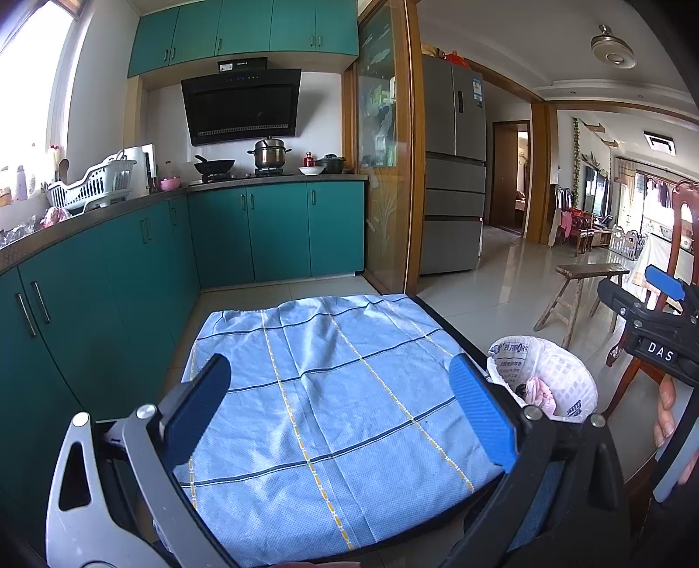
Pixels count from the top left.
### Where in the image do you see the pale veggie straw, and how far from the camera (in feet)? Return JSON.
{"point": null, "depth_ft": null}

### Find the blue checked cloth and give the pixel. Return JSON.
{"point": [331, 401]}

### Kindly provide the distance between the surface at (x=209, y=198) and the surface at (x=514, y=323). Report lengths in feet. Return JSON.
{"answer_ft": 7.2}

